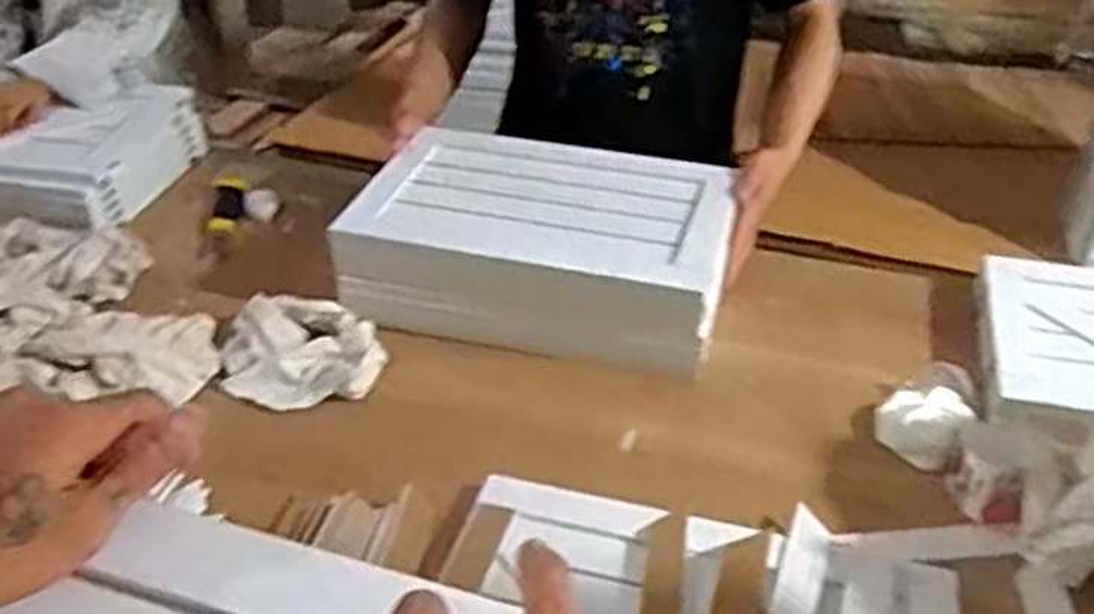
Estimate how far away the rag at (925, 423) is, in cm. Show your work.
Edges: (881, 403), (956, 453)
True span ≈ 9.1 cm
Apparent span = sqrt((956 - 881)^2 + (453 - 403)^2) = 90 px
Focal length ≈ 1050 px
Distance from the camera = focal length * true span / apparent span = 1050 * 9.1 / 90 = 106.2 cm
